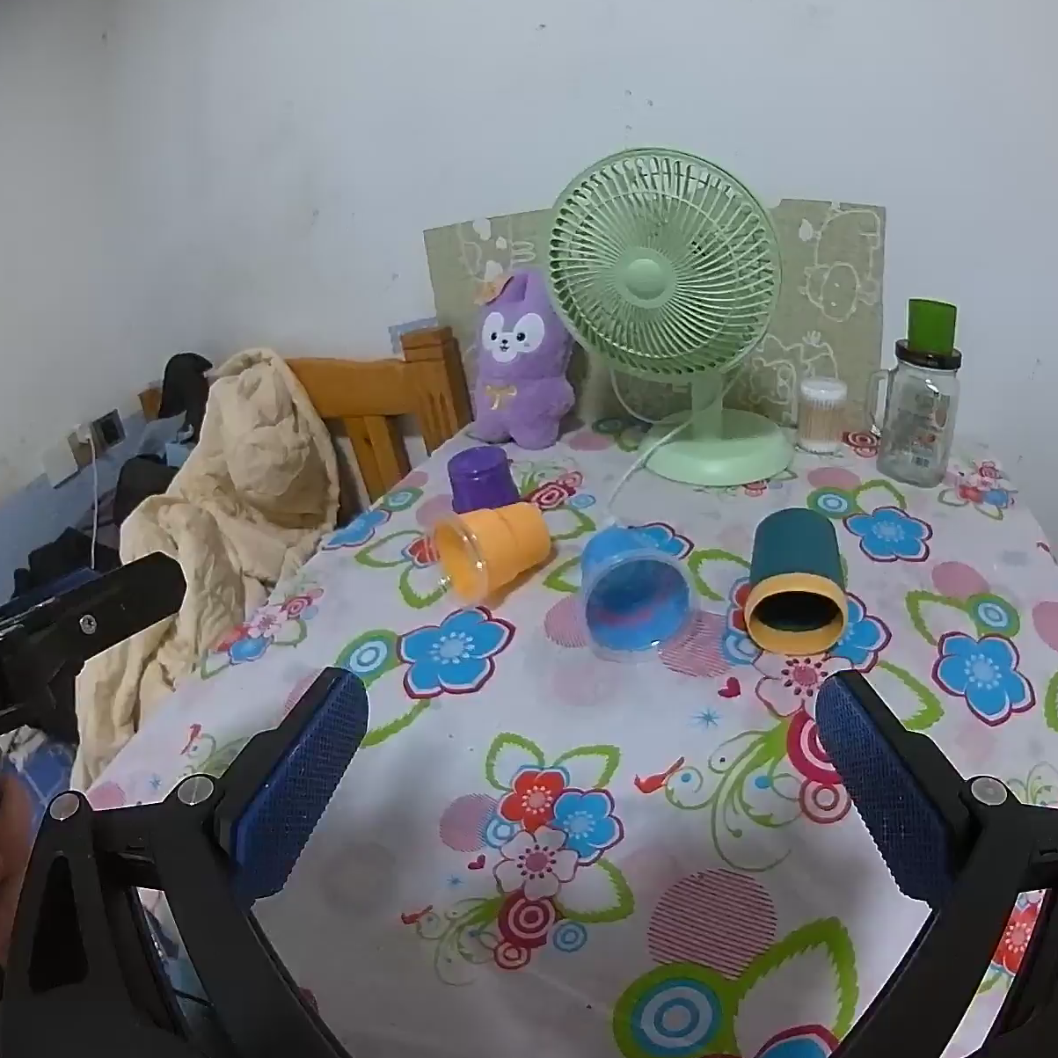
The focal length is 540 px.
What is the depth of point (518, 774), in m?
0.281
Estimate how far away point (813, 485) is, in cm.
51.8
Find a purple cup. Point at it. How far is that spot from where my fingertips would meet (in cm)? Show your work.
Where the fingertips would meet: pixel (595, 668), depth ≈ 12.9 cm
Purple cup: pixel (479, 475), depth ≈ 46.0 cm
Forward = object depth - fingertip depth = 46.0 - 12.9 = 33.1 cm
Right of the fingertips ≈ -9.7 cm
Down from the fingertips ≈ -7.4 cm
Straight-line distance = √(forward² + right² + down²) = √(33.1² + (-9.7)² + (-7.4)²) = 35.3 cm
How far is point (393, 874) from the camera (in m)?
0.224
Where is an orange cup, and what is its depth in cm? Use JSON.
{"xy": [485, 550], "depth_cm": 38.7}
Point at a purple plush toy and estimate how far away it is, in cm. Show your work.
Location: (523, 395)
Edge pixels: (477, 355), (568, 363)
Size in the image = √((568 - 477)² + (363 - 355)²) = 91 px
Physical size ≈ 11.4 cm
Distance = focal length · physical size / size in the image = 540 · 11.4 / 91 = 67.6 cm
